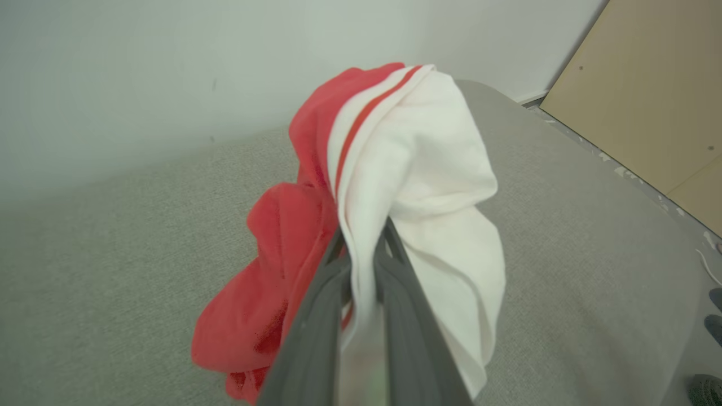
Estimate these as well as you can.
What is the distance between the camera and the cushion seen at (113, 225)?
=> 9.5 in
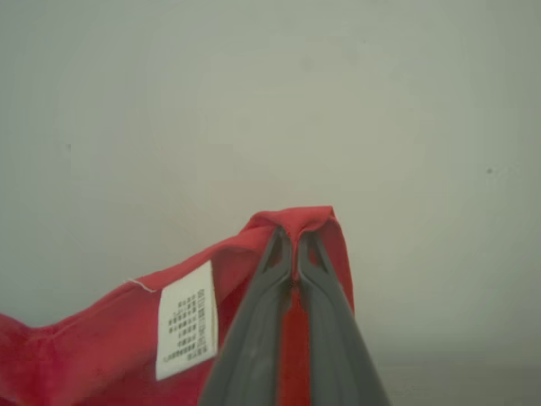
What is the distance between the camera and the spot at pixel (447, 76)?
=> 13.1 in
